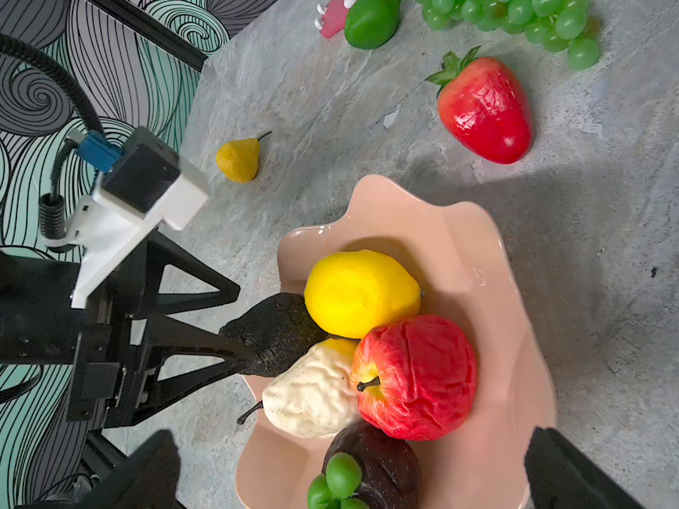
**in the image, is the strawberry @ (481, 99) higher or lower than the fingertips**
Higher

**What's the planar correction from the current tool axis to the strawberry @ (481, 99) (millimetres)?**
Right by 93 mm, then up by 44 mm

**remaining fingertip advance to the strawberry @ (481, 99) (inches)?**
8 in

